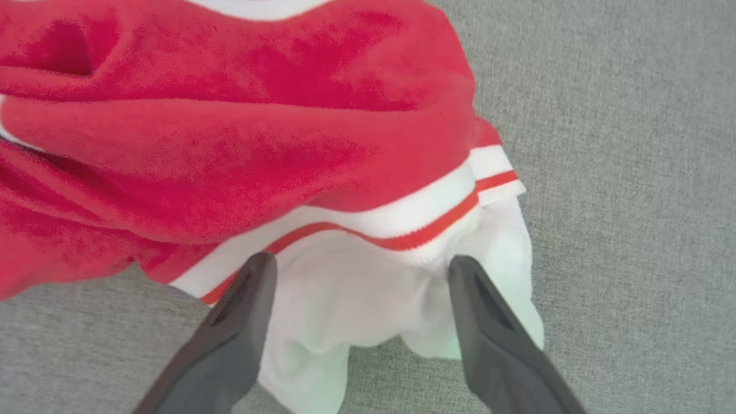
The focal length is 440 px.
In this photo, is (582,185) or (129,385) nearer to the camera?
(129,385)

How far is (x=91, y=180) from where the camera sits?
0.107 metres

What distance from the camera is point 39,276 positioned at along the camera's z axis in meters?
0.113

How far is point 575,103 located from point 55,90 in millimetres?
179

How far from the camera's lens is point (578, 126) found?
0.596ft

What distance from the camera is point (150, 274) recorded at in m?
0.121

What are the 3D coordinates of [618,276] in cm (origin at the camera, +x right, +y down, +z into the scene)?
(9.9, 2.8, 17.9)

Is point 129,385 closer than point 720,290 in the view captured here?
Yes

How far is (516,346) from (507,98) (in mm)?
120

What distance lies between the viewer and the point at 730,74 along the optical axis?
21.2cm

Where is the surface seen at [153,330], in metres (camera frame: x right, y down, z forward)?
(-0.066, 0.038, 0.135)

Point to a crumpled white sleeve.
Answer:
(365, 307)

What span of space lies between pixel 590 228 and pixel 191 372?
0.157 metres

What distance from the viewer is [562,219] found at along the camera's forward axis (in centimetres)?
17.4

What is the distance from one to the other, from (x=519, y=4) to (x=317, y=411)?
0.171 metres

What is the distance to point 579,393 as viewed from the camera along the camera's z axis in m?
0.169

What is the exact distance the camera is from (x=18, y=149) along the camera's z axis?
0.336ft

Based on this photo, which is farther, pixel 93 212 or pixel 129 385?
pixel 129 385
